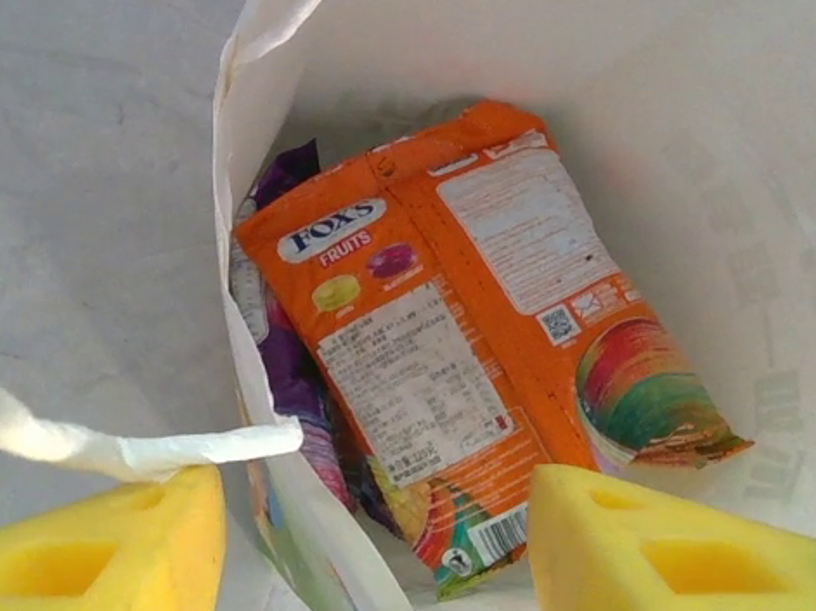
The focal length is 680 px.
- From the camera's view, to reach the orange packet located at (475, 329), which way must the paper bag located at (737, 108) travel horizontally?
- Left.
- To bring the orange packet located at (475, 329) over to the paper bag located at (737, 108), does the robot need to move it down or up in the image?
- Up.
